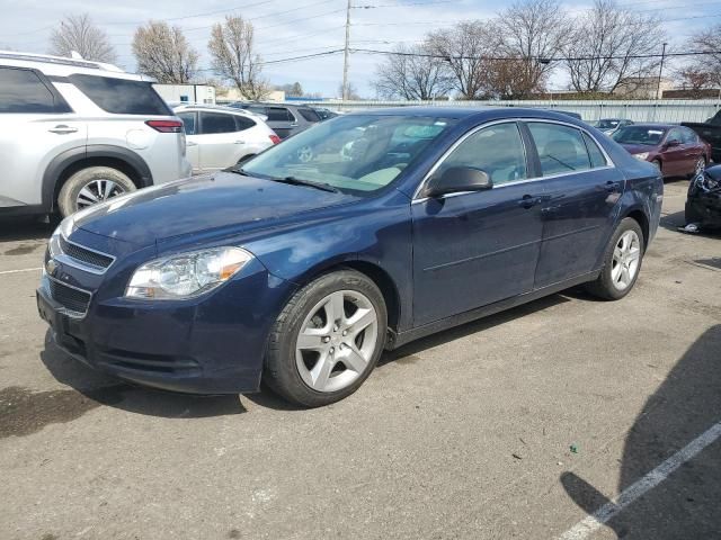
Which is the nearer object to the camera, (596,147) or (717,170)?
(596,147)

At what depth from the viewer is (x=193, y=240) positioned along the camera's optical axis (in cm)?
291

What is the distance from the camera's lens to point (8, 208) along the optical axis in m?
6.48

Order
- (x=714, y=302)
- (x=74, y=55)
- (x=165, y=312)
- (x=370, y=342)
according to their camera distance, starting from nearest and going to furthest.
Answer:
1. (x=165, y=312)
2. (x=370, y=342)
3. (x=714, y=302)
4. (x=74, y=55)

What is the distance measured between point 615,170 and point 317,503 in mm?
3823

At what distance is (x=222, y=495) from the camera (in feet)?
8.28

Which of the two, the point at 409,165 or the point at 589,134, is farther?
the point at 589,134

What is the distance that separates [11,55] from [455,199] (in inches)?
215

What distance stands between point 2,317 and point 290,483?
301 cm

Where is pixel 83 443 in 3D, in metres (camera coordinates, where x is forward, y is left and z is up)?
(2.86, 1.30, -0.82)

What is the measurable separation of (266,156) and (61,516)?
9.35 feet

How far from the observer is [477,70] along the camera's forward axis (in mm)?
68375

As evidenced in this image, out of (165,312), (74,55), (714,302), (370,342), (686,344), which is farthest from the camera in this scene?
(74,55)

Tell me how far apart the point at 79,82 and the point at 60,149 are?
2.67 ft

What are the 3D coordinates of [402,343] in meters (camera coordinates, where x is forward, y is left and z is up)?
(3.62, -0.25, -0.44)

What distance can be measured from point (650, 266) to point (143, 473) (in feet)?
19.4

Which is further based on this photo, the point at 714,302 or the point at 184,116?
the point at 184,116

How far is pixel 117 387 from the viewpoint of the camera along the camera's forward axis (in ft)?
11.2

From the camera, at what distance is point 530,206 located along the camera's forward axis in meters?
4.12

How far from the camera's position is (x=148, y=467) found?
106 inches

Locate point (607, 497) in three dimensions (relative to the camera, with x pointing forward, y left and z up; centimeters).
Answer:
(260, -106, -97)

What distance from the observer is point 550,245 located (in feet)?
14.3

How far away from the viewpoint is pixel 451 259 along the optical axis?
3.68 metres
